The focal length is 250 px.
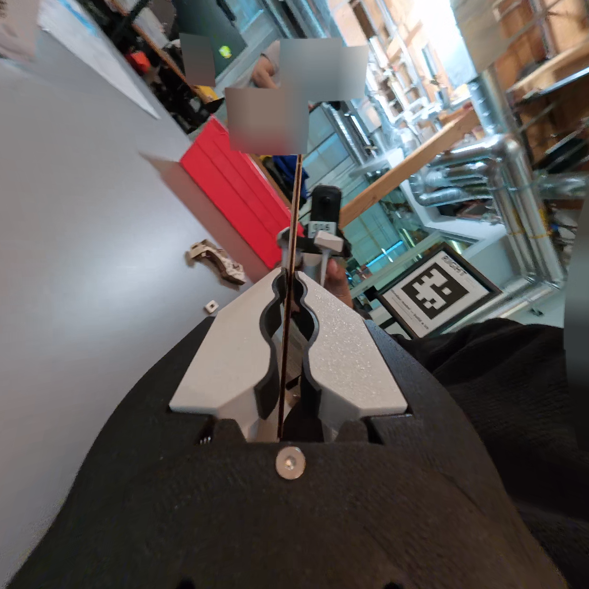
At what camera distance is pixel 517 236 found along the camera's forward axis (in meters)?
2.538

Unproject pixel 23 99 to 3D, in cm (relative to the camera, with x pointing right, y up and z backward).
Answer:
(-22.5, 16.2, -20.5)

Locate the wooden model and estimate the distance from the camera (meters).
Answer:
(217, 261), 0.316 meters

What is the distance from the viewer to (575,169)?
246.7cm

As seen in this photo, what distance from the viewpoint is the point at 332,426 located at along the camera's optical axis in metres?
0.075

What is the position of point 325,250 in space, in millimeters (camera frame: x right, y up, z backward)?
(32, 45, -254)

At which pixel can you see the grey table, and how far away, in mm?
[79, 223], 175 mm

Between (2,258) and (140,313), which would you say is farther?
(140,313)

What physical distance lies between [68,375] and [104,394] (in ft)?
0.058

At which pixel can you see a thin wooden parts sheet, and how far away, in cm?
(294, 207), 13.8 cm

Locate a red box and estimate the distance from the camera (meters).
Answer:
(236, 191), 0.472 meters

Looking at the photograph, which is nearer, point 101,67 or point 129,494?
point 129,494

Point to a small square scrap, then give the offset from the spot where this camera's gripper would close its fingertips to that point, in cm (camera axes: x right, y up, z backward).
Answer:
(211,306), offset (-8.5, -2.7, -10.1)

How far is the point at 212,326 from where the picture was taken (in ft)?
0.298

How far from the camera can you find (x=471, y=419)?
0.276 m

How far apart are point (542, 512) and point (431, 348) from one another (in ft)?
0.835

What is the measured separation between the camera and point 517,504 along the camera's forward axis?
0.197 m

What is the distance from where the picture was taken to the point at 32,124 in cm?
19.6

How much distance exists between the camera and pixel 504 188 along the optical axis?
92.98 inches

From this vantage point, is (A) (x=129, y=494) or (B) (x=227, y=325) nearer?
(A) (x=129, y=494)

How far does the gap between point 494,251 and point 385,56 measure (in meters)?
3.255

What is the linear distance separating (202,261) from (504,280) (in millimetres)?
3772
